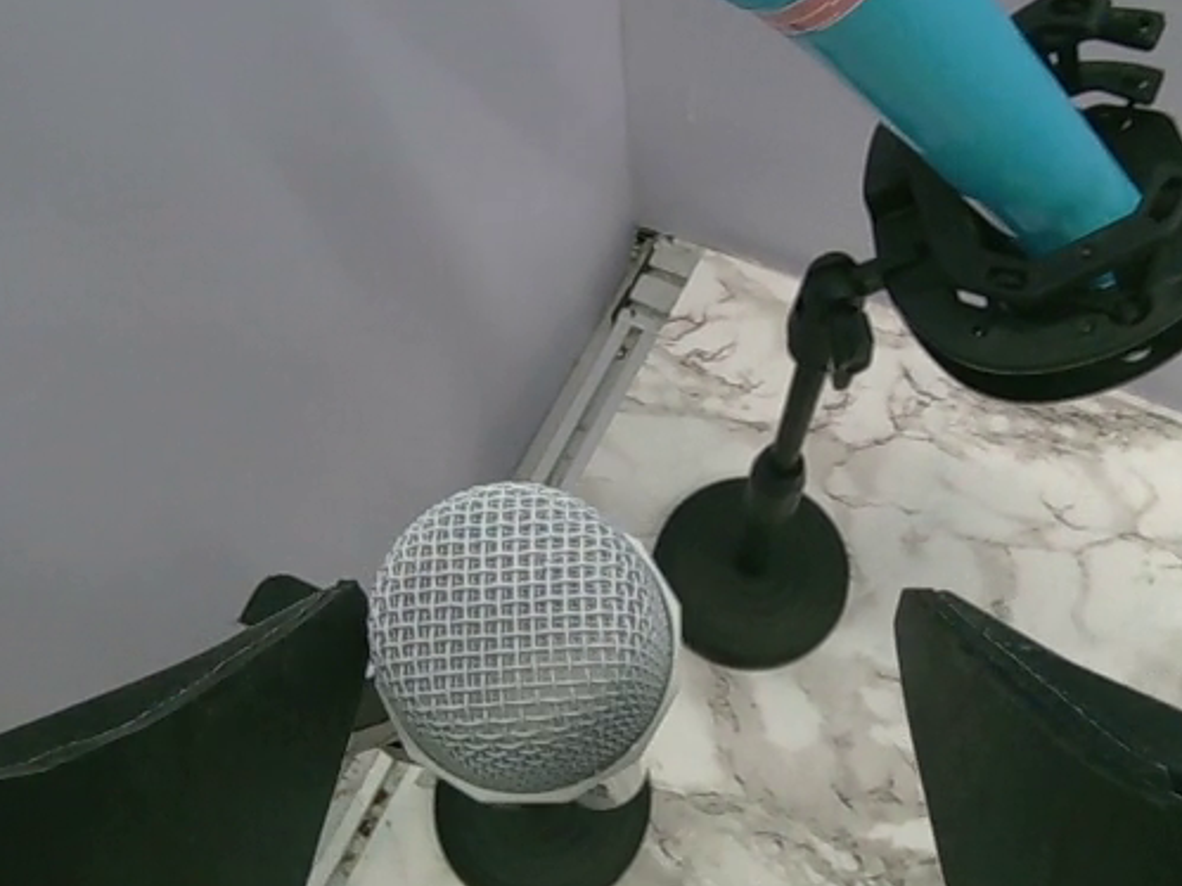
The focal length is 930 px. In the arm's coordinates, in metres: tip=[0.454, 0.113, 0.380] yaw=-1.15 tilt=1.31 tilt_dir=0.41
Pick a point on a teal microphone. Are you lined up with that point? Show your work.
Teal microphone: pixel (934, 36)
Going straight down, the gripper lands at: (647, 831)
Error right in the picture ≈ 0.057 m
Error up in the picture ≈ 0.115 m
Picture right, in the arm's axes = (cos(yaw), sin(yaw)) = (cos(-1.15), sin(-1.15)) = (0.408, -0.913)
Picture up, in the arm's axes = (-sin(yaw), cos(yaw)) = (0.913, 0.408)
Move = error right × picture right + error up × picture up = 0.057 × (0.408, -0.913) + 0.115 × (0.913, 0.408) = (0.128, -0.005) m
Target = tip + move = (0.454, 0.113) + (0.128, -0.005) = (0.582, 0.108) m
Distance to move = √(0.128² + (-0.005)²) = 0.128 m
Lined up (within 0.02 m)? 0.128 ≥ 0.02, so no
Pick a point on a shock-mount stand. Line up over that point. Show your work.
Shock-mount stand: pixel (1064, 261)
Going straight down, the gripper lands at: (647, 831)
Error right in the picture ≈ 0.100 m
Error up in the picture ≈ 0.098 m
Picture right, in the arm's axes = (cos(yaw), sin(yaw)) = (cos(-1.15), sin(-1.15)) = (0.408, -0.913)
Picture up, in the arm's axes = (-sin(yaw), cos(yaw)) = (0.913, 0.408)
Move = error right × picture right + error up × picture up = 0.100 × (0.408, -0.913) + 0.098 × (0.913, 0.408) = (0.130, -0.051) m
Target = tip + move = (0.454, 0.113) + (0.130, -0.051) = (0.584, 0.062) m
Distance to move = √(0.130² + (-0.051)²) = 0.140 m
Lined up already (within 0.02 m)? 0.140 ≥ 0.02, so no
